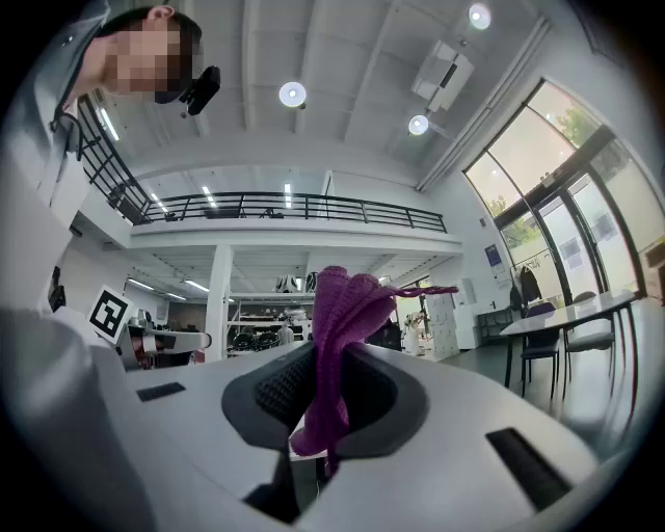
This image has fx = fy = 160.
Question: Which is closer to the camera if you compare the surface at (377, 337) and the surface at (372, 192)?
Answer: The surface at (377, 337)

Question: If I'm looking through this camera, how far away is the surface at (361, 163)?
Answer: 13.2 feet

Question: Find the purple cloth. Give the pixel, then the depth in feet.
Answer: (338, 342), 0.3 feet

